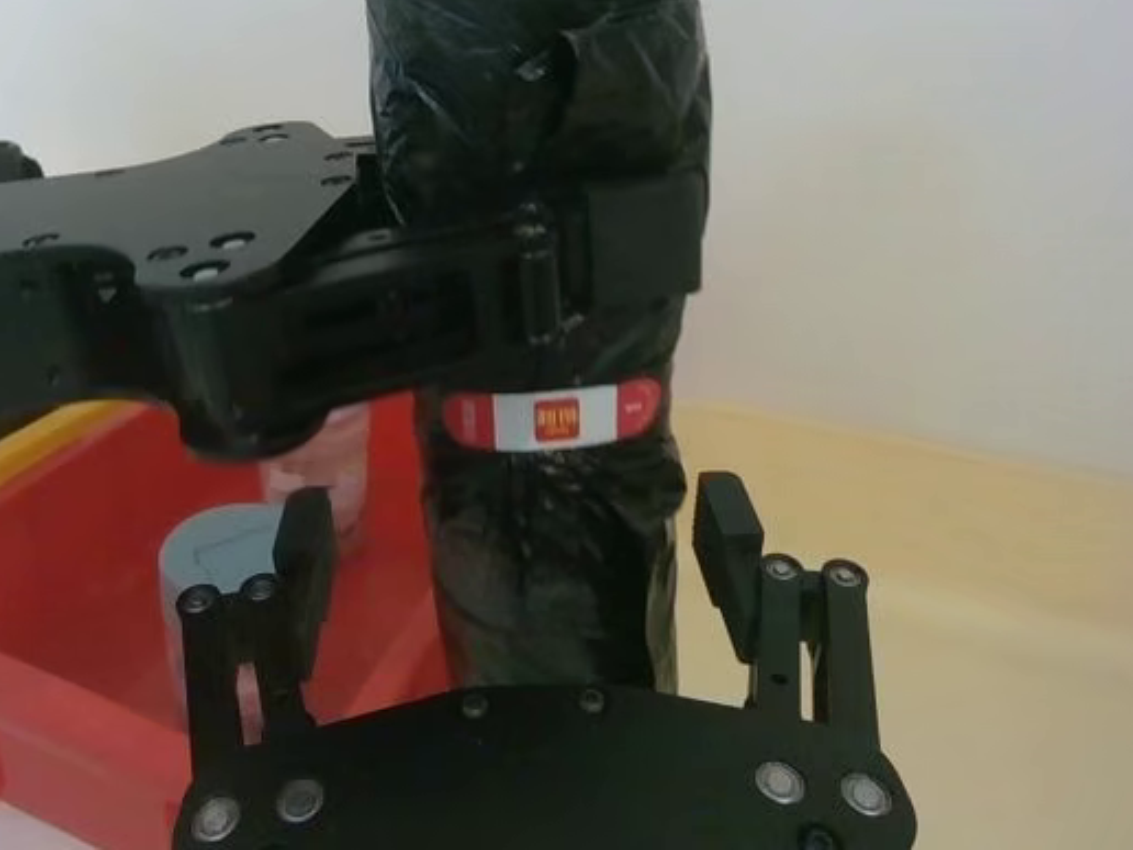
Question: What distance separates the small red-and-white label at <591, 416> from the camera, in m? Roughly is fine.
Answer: 0.14 meters.

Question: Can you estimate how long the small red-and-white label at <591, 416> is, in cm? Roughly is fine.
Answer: 4 centimeters.

